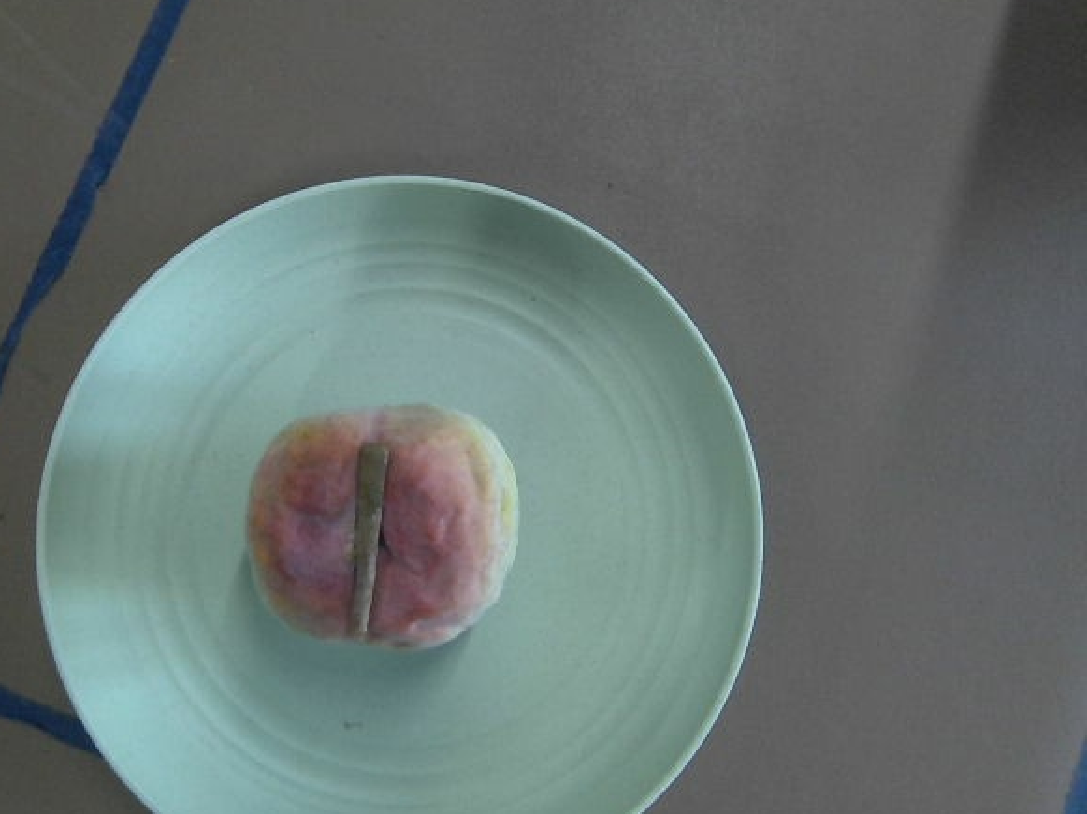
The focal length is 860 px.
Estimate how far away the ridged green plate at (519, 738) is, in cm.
27.2
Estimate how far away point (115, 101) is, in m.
0.314
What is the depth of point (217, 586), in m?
0.290
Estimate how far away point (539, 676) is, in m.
0.287
